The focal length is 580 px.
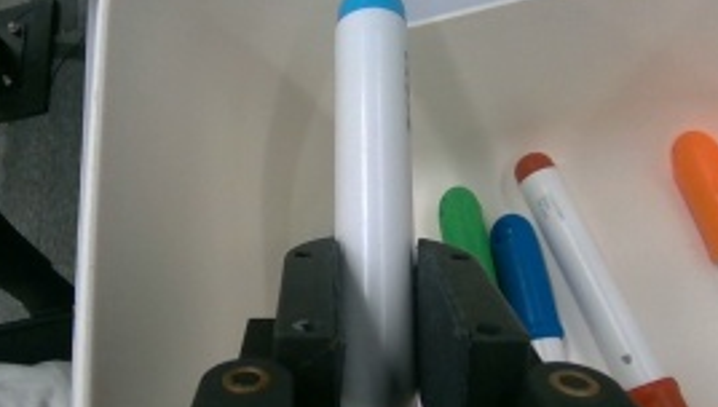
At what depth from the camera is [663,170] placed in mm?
219

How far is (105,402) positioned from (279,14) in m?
0.11

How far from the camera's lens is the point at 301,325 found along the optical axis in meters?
0.08

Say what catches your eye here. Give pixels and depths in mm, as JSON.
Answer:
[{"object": "green-capped marker", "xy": [467, 226], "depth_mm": 211}, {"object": "blue-capped marker", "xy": [523, 274], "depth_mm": 201}, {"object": "red-tipped marker", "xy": [590, 290], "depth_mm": 198}]

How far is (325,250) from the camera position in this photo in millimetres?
102

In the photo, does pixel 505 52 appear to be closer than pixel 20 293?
Yes

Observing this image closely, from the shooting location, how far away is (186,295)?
0.333 ft

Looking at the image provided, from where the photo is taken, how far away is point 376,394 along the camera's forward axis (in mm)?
92

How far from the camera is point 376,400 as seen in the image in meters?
0.09

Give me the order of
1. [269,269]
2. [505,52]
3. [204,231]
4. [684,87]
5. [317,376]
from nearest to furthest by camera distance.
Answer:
1. [317,376]
2. [204,231]
3. [269,269]
4. [505,52]
5. [684,87]

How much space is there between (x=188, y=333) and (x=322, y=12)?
0.317 feet

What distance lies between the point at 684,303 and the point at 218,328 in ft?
0.57

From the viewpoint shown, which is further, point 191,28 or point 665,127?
point 665,127

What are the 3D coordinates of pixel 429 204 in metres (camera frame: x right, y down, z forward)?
(0.027, 0.001, 0.226)

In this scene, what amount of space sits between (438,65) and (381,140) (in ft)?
0.24

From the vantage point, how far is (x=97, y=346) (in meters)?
0.08

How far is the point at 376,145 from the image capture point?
115mm

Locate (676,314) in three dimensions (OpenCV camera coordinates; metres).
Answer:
(0.108, 0.038, 0.203)
